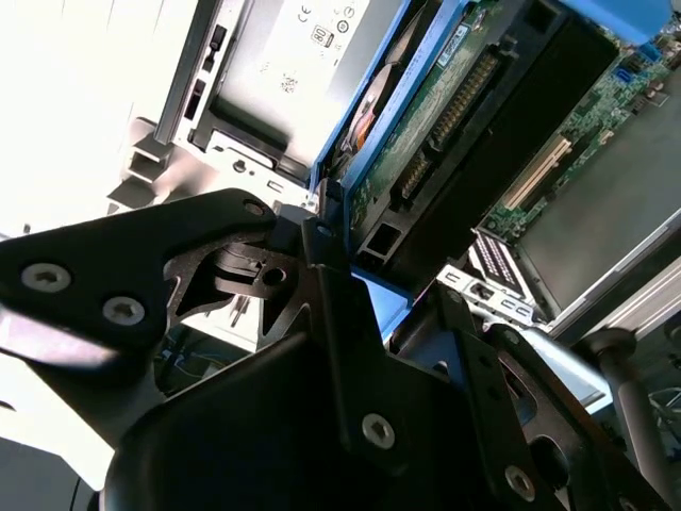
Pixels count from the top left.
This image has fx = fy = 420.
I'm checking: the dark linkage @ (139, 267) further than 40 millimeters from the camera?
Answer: Yes.
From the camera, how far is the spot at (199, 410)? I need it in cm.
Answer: Roughly 6.3 centimeters.
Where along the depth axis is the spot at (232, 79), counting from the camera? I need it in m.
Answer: That's 0.259 meters.
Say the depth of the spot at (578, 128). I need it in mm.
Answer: The spot at (578, 128) sits about 406 millimeters away.
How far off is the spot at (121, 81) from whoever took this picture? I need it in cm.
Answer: I'd say 41.4 centimeters.
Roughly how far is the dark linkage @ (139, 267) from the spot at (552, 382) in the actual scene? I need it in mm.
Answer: approx 104 millimeters
